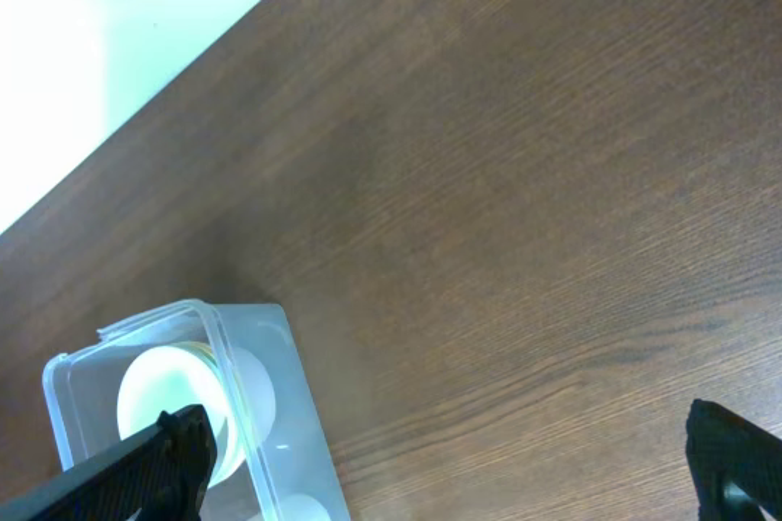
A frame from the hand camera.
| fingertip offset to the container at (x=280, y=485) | left: 11.2 cm, down: 20.8 cm, forward: 15.8 cm |
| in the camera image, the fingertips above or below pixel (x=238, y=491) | above |
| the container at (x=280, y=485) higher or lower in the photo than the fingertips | lower |
